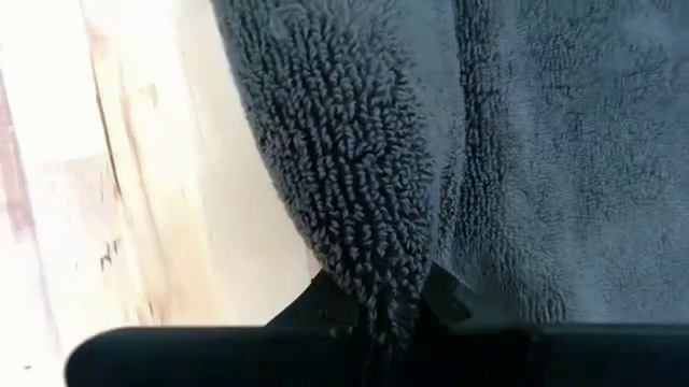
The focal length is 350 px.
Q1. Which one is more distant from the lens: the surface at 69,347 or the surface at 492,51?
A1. the surface at 69,347

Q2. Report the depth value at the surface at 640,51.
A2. roughly 14.7 centimetres

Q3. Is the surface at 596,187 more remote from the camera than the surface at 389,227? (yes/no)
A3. yes

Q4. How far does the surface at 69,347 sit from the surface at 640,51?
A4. roughly 30.7 centimetres

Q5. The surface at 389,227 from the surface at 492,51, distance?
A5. roughly 11.1 centimetres

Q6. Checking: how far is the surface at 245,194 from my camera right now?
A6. roughly 17.0 centimetres

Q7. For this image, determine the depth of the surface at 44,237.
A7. roughly 17.7 centimetres

